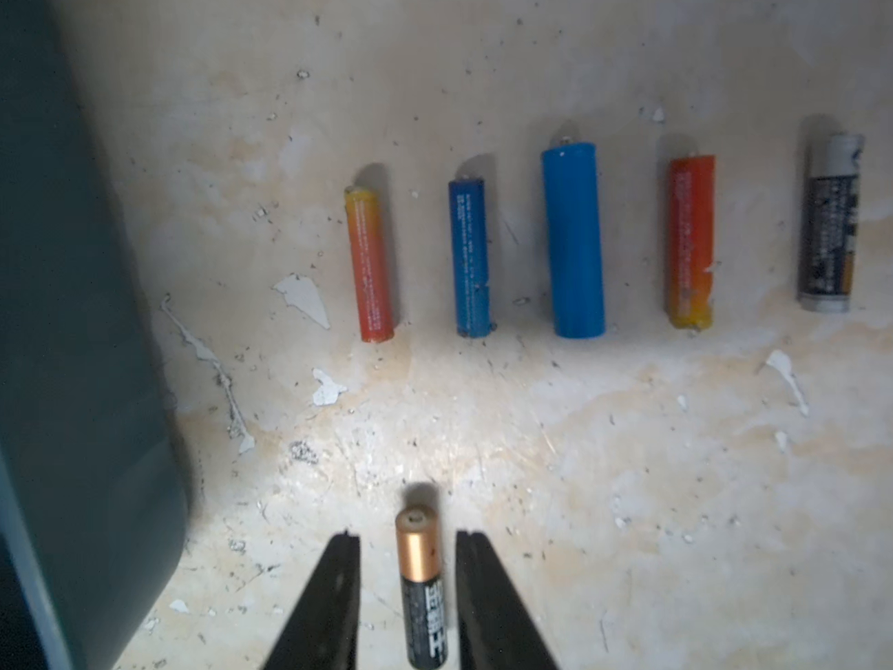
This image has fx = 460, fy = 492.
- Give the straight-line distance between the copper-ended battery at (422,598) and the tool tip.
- 0.063 m.
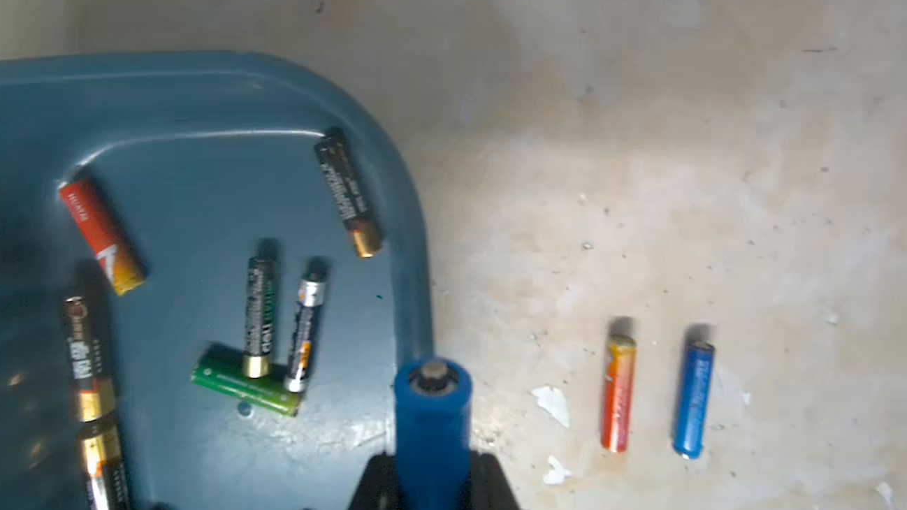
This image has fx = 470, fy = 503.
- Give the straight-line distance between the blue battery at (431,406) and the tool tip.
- 0.028 m.
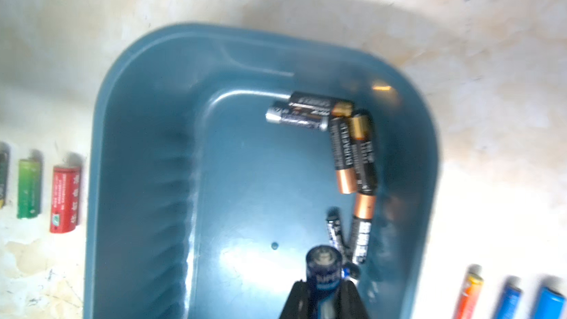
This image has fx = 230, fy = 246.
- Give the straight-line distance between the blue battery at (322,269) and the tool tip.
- 0.025 m.
